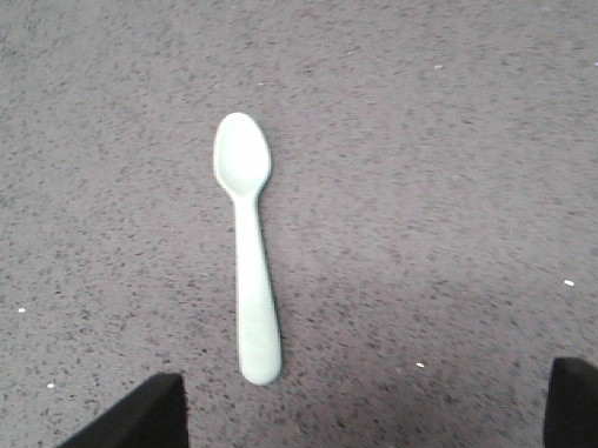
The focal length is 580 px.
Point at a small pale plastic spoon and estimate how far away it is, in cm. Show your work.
Location: (241, 149)
Opposite edges: (239, 113), (253, 383)
Size in pixels = sqrt((253 - 239)^2 + (383 - 113)^2) = 270 px
True size ≈ 15.9 cm
Distance = focal length * true size / size in pixels = 580 * 15.9 / 270 = 34.2 cm
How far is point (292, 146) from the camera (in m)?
0.356
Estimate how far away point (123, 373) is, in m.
0.314
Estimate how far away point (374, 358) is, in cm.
31.3
